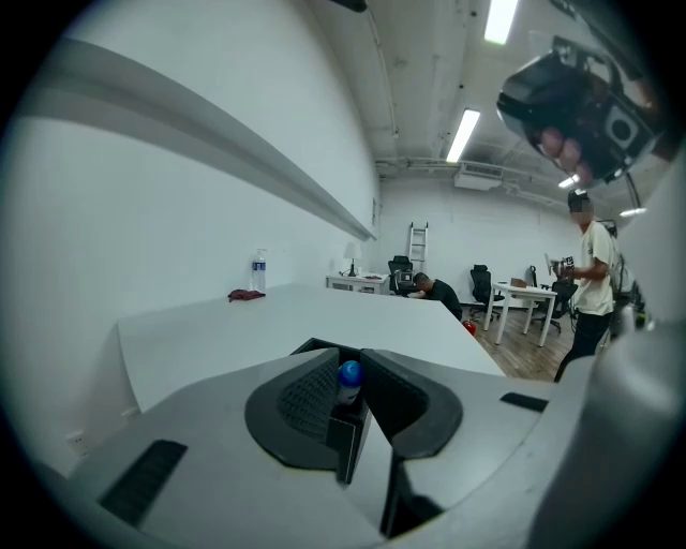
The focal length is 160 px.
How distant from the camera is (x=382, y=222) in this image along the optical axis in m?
3.499

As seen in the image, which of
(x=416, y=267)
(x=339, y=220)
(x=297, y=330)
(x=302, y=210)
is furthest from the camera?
(x=416, y=267)

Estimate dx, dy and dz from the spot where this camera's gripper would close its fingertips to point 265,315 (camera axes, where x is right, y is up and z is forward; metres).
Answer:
(-0.276, -0.091, 0.398)

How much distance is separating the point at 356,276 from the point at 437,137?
8.616 feet

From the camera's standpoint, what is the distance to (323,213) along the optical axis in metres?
1.381

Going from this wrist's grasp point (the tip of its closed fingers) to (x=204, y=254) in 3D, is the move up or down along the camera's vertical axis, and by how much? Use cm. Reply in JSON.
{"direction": "up", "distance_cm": 12.7}

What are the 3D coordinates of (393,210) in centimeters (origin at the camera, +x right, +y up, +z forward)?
(110.8, 140.2, 339.4)

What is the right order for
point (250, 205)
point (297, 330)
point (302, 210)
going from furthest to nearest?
point (302, 210) > point (250, 205) > point (297, 330)

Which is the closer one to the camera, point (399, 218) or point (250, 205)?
point (250, 205)

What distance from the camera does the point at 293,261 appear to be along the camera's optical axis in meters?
1.077

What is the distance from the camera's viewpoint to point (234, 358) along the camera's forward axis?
0.269 m

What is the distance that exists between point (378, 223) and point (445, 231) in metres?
1.450

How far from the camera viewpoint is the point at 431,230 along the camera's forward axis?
3156 mm

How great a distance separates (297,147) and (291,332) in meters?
0.903

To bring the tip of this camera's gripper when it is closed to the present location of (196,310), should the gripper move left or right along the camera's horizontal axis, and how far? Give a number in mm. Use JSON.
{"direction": "left", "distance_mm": 522}

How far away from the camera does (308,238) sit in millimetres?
1216

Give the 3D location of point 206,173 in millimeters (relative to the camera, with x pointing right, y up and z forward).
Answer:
(-532, 388, 451)

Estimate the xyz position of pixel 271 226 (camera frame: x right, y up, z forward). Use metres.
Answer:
(-0.409, 0.264, 0.850)

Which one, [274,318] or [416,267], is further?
[416,267]

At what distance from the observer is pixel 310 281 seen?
131.2 centimetres

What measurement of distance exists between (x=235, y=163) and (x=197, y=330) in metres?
0.688

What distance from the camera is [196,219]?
1.511 feet

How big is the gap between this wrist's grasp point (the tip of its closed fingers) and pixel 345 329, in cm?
36.7

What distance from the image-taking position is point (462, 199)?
9.457 feet

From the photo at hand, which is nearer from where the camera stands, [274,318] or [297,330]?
[297,330]

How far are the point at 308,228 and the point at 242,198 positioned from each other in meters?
0.585

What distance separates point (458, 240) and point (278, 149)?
3.615 meters
